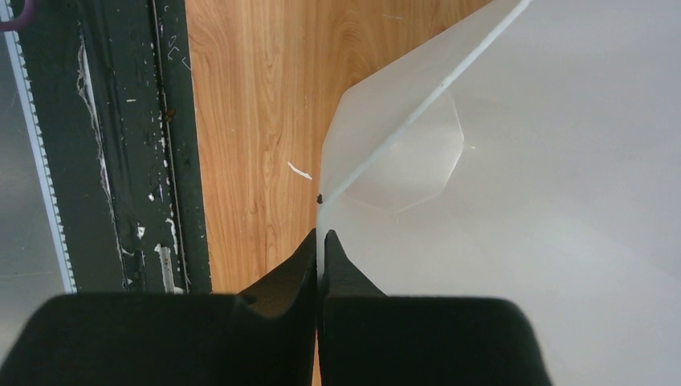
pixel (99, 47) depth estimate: 33.5 centimeters
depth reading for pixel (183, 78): 35.7 centimeters
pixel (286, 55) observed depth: 36.2 centimeters
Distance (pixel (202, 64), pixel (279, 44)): 8.1 centimeters
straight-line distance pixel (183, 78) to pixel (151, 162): 9.7 centimeters
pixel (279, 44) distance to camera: 35.9 centimeters
